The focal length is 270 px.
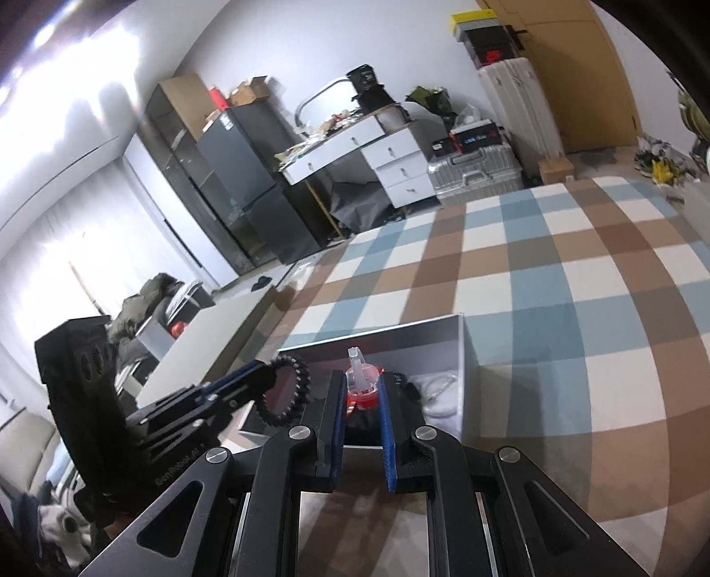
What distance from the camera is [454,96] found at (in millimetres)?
1346

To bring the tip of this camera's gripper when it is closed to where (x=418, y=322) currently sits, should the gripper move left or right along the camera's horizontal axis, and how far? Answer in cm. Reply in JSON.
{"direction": "right", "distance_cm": 4.0}

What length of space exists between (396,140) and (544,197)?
1312 mm

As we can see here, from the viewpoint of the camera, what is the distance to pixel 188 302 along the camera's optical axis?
4.982 feet

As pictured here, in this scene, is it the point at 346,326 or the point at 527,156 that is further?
the point at 527,156

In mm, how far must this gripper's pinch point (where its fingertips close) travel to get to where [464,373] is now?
60

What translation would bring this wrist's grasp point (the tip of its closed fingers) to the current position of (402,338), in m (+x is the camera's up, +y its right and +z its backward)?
(0.013, 0.030, -0.082)

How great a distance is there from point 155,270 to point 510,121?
3.675 meters

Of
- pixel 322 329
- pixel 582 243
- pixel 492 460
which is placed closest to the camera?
pixel 492 460

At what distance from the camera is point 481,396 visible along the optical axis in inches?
7.50

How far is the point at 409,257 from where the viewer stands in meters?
0.411

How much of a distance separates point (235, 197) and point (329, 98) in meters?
1.105

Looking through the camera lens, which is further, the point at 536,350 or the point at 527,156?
the point at 527,156

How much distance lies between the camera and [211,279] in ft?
10.064

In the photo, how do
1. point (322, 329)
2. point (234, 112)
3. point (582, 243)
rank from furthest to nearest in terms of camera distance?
1. point (234, 112)
2. point (322, 329)
3. point (582, 243)

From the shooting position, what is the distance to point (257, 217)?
2083mm

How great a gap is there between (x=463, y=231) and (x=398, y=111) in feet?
4.632

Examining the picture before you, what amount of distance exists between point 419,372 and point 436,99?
5.714ft

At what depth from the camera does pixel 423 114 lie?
1512 millimetres

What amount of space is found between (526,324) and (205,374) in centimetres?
43.3

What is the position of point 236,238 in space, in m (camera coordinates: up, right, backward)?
(0.710, -1.279, -2.497)

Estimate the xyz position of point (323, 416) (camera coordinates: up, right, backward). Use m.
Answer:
(-0.036, -0.013, -0.086)

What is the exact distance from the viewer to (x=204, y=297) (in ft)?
5.405

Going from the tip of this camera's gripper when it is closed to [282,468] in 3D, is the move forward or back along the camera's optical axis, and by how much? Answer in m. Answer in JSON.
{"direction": "back", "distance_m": 0.068}

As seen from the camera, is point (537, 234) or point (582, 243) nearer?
point (582, 243)

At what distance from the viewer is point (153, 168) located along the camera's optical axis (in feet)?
6.633

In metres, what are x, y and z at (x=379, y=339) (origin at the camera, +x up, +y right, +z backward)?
(-0.025, 0.013, -0.218)
